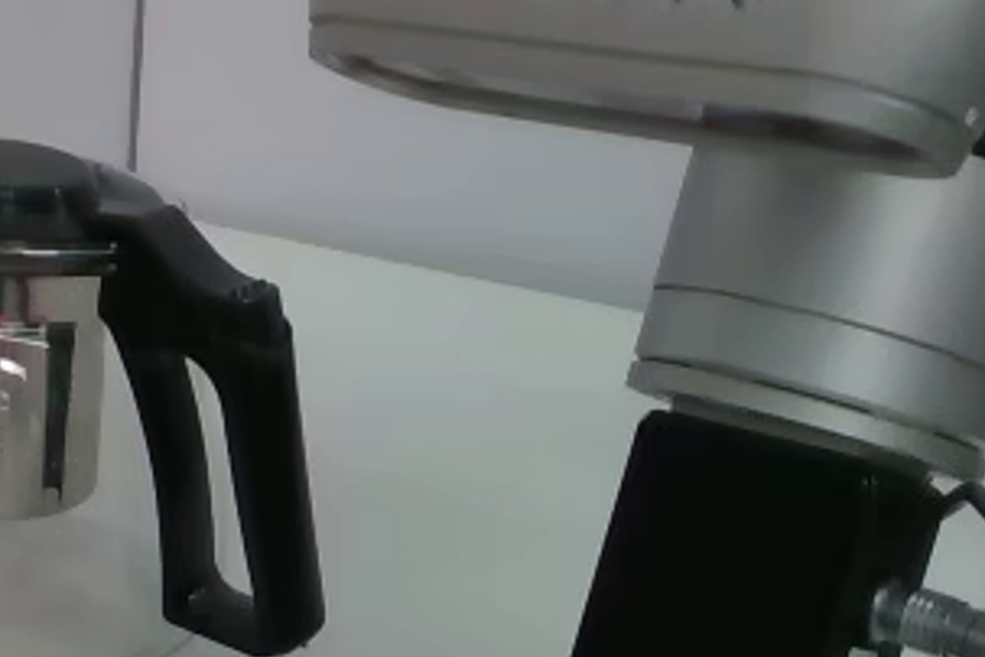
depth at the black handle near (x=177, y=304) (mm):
461
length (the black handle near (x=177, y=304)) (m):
0.111
